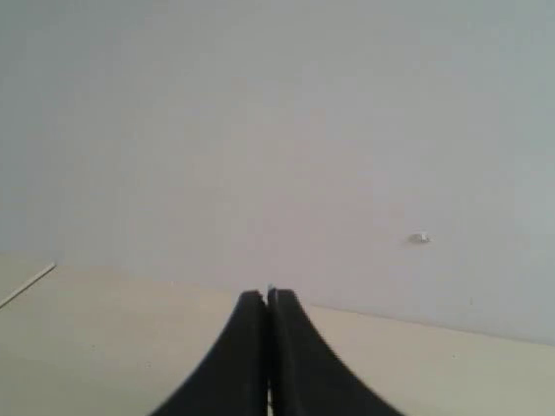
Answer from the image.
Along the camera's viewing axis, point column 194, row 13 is 59.7 cm out.
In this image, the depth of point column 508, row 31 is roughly 57.7 cm.
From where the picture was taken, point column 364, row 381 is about 55.2 cm away.
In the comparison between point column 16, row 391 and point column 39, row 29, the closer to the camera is point column 16, row 391.
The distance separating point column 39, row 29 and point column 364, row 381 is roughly 58.9 cm.
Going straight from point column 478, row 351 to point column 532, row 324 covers 10.2 cm.
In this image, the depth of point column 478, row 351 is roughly 65.1 cm.
